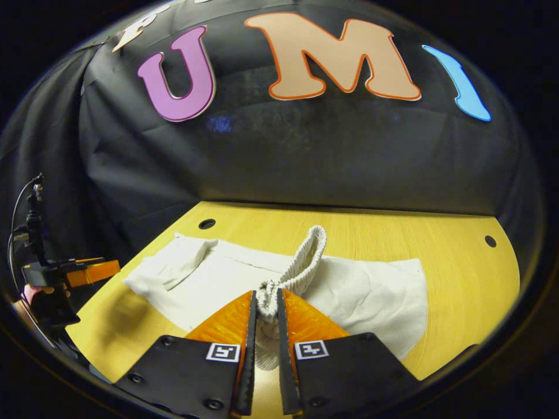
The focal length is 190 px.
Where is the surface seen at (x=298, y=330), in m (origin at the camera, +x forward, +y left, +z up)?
(0.082, -0.012, -0.074)

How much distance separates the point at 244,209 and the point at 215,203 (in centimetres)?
14.1

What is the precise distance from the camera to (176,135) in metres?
0.426

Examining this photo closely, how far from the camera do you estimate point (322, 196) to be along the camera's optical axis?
1.633 feet

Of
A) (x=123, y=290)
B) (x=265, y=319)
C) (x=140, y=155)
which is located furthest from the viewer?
(x=140, y=155)

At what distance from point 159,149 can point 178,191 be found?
0.595ft

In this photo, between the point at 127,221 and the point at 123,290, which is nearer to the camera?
the point at 123,290

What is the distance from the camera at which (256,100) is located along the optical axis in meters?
0.346

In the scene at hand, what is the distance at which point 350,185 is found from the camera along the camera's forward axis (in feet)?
1.485

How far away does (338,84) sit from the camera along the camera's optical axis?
292mm

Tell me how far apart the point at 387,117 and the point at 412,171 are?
6.55 inches

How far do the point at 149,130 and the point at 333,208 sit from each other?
1.995 ft

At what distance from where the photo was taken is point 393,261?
1.023 feet

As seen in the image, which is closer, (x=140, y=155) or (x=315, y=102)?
(x=315, y=102)

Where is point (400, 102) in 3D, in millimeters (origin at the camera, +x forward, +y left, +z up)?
(282, -277, 272)

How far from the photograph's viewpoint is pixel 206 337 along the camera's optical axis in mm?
69

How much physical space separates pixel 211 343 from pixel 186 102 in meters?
0.506

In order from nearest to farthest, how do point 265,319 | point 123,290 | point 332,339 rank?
point 332,339 → point 265,319 → point 123,290

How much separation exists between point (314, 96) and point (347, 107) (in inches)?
2.96

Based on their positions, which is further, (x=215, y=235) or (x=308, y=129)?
(x=215, y=235)

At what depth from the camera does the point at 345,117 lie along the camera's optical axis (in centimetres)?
34.3

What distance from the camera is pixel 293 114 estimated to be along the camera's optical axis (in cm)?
36.0

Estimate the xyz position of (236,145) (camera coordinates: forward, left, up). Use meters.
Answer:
(0.432, 0.105, 0.183)
